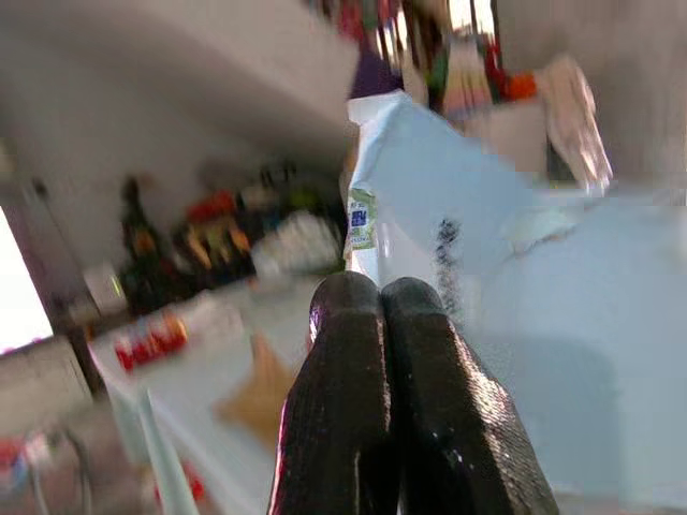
Q: What is the distance between the camera and the bag near (472, 248) (cm)?
A: The bag near (472, 248) sits about 14.3 cm away.
Q: What's the z-distance of the surface at (556, 349) from the camera (cm)?
A: That's 13.5 cm.
Q: Estimate depth: the surface at (380, 269). [cm]
A: 12.4 cm or so.
Q: What's the z-distance of the surface at (474, 144) from the camera (cm)?
A: Close to 14.0 cm.
Q: Quick one: the surface at (429, 289) or the surface at (531, 359), which is farther out from the camera?
A: The surface at (531, 359) is deeper.
Q: Camera distance of the surface at (620, 352) (cm)?
A: Its depth is about 13.2 cm.
Q: Give me the range from the camera to the surface at (462, 190). [cm]
A: The depth is 14.1 cm.
